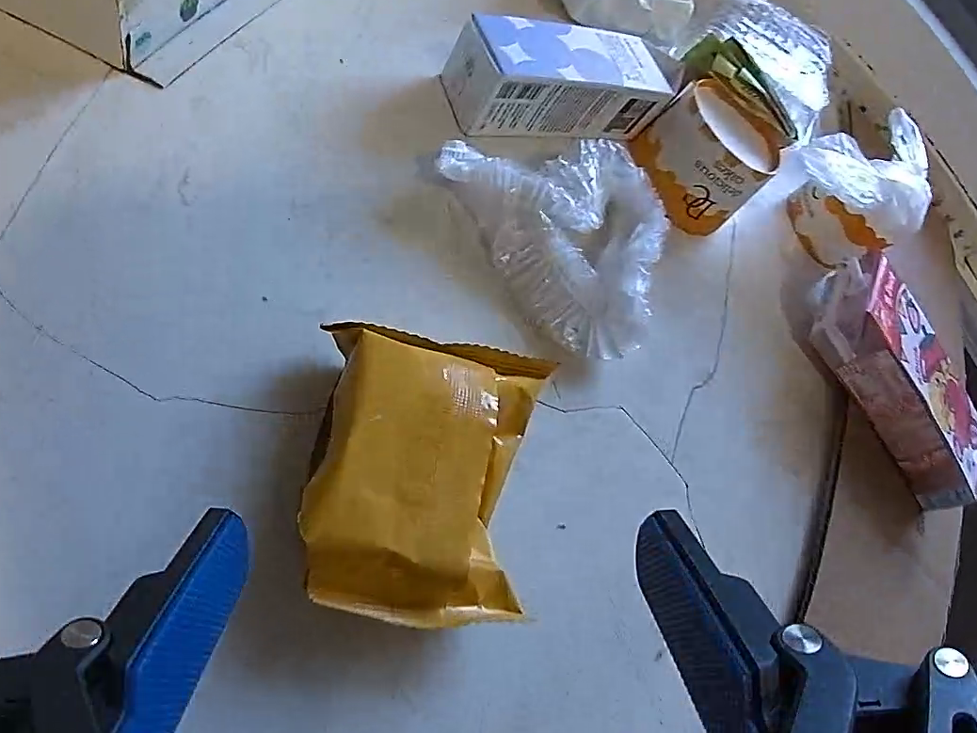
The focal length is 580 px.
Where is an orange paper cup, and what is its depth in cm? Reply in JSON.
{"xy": [711, 161], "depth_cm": 19.8}
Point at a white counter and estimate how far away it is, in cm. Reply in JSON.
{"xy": [154, 256], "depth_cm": 16.2}
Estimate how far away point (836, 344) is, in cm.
21.6
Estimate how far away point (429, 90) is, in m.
0.21
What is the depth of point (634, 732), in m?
0.16
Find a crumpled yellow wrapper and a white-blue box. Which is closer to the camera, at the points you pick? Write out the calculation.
Crumpled yellow wrapper: at (415, 480), depth ≈ 13.7 cm
White-blue box: at (550, 76), depth ≈ 18.4 cm
Compare the depths: 13.7 < 18.4
Answer: crumpled yellow wrapper
